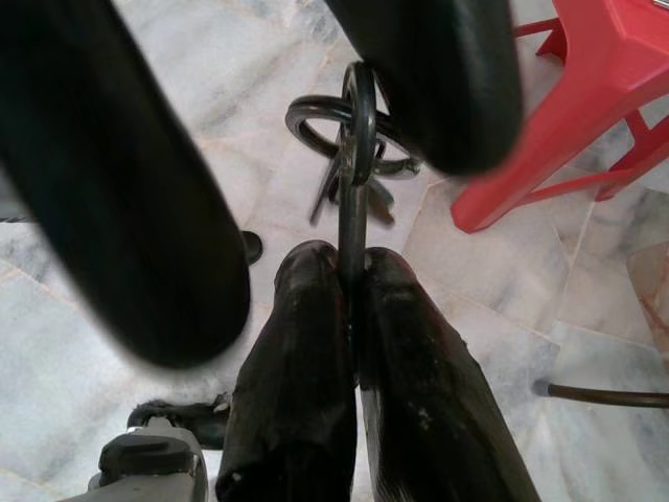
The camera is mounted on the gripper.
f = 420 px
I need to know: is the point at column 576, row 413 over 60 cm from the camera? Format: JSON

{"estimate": true}

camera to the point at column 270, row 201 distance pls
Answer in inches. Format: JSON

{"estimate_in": 32.8}

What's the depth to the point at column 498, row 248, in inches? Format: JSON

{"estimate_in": 32.8}

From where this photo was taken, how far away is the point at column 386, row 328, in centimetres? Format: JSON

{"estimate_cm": 6.7}

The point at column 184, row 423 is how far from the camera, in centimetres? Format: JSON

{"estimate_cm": 69.4}

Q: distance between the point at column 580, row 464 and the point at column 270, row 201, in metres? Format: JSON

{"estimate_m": 0.751}

